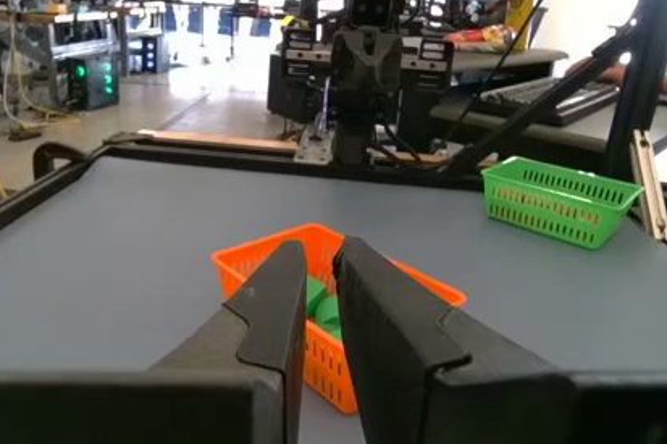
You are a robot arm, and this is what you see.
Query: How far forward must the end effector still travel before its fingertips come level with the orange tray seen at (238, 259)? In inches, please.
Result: About 10 inches
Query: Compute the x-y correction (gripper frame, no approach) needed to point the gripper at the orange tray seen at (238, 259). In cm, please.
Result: Left by 4 centimeters / down by 14 centimeters
